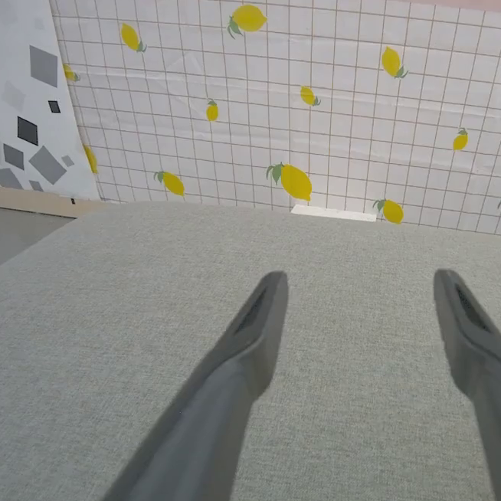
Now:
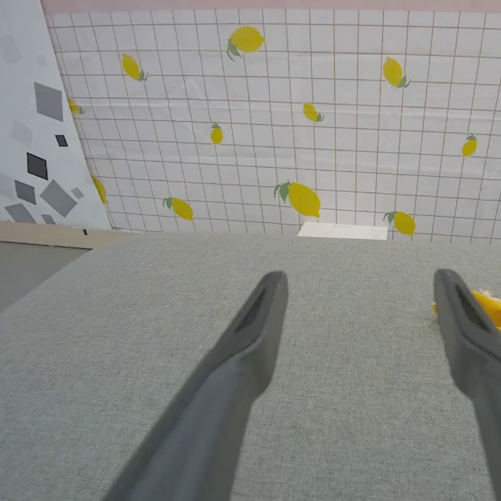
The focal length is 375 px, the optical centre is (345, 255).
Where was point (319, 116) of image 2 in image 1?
[316, 100]
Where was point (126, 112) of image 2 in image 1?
[122, 83]
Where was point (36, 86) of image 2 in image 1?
[31, 49]
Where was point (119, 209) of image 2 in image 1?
[109, 180]
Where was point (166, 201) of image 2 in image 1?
[158, 174]
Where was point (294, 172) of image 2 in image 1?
[288, 154]
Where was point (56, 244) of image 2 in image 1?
[42, 212]
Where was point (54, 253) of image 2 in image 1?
[39, 220]
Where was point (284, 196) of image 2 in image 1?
[276, 177]
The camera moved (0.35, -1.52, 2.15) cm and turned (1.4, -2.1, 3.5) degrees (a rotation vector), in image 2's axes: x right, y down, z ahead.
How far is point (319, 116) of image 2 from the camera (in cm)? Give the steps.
In image 1: (316, 100)
Lens distortion: small
Without the rotation = (316, 100) rotated by (-1.4, 2.1, -3.5) degrees = (321, 113)
Parallax in y = 113 - 116 = -3 px, too small to triangulate
Depth by eye: about 83.9 cm
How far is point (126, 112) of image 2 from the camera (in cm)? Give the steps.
In image 1: (122, 83)
Lens distortion: small
Without the rotation = (122, 83) rotated by (-1.4, 2.1, -3.5) degrees = (133, 110)
Parallax in x = 133 - 126 = 7 px, too small to triangulate
Depth by eye: about 88.7 cm
